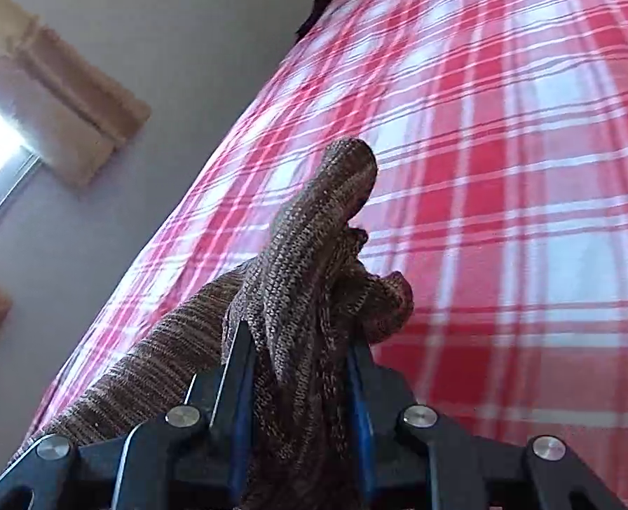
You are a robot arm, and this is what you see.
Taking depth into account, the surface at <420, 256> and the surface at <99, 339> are 51.3 cm apart.
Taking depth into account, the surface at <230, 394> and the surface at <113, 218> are 147.4 cm apart.
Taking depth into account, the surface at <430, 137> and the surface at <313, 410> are 30.5 cm apart.
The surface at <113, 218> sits 138.6 cm from the camera.
